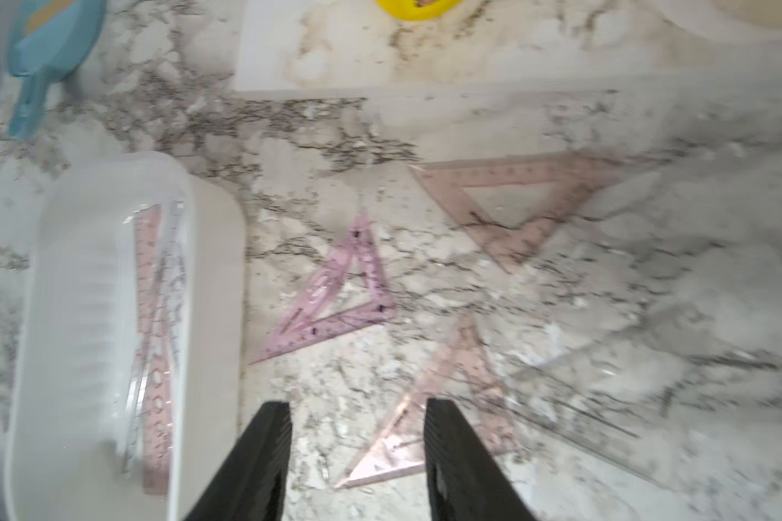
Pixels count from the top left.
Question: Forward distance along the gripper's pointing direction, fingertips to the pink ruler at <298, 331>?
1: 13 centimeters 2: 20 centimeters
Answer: 1: 13 centimeters

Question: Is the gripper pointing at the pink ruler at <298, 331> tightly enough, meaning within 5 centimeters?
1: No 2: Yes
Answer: 1: No

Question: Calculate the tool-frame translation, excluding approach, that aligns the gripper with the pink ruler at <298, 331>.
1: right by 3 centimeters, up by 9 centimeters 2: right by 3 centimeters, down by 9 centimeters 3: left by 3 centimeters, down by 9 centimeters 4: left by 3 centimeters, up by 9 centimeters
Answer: 3: left by 3 centimeters, down by 9 centimeters

